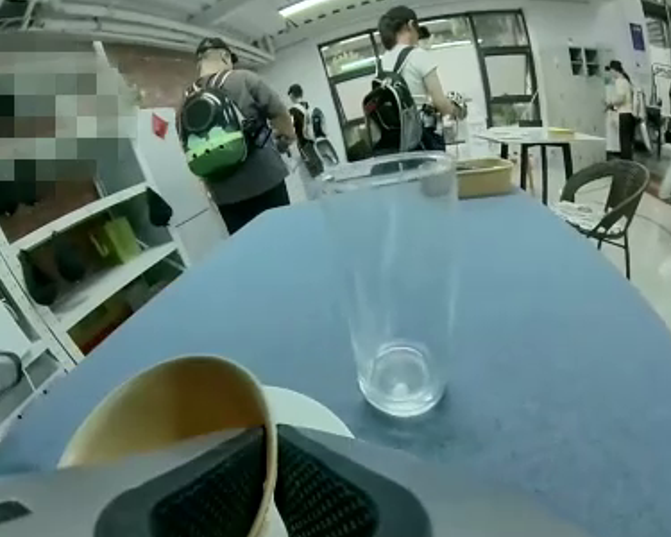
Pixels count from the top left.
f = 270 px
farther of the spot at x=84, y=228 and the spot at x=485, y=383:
spot at x=84, y=228
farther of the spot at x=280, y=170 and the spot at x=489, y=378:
spot at x=280, y=170
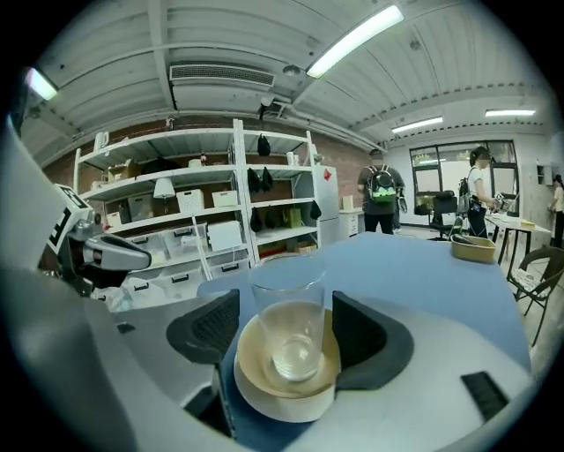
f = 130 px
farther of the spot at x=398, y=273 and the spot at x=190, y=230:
spot at x=190, y=230
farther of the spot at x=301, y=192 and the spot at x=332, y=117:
spot at x=332, y=117
